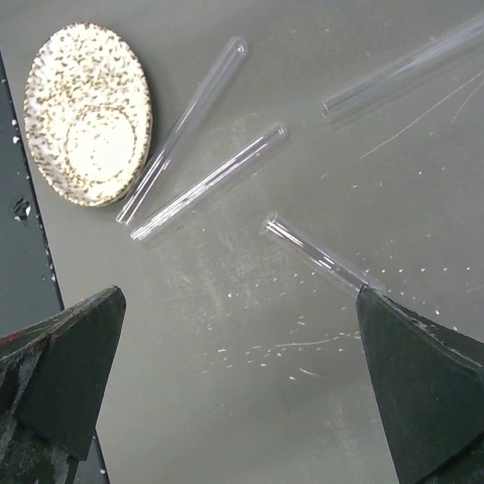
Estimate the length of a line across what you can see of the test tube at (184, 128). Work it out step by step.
Physical size: about 18.2 cm
Edge pixels: (122, 222), (243, 40)
Size in pixels = sqrt((243 - 122)^2 + (222 - 40)^2) = 219 px
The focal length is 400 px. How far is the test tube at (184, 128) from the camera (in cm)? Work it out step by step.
Depth = focal length * physical size / size in pixels = 400 * 18.2 / 219 = 33.2 cm
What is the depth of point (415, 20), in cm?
30.8
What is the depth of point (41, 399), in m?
0.090
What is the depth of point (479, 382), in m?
0.073
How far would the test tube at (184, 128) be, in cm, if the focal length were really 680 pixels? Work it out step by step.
Depth = focal length * physical size / size in pixels = 680 * 18.2 / 219 = 56.5 cm
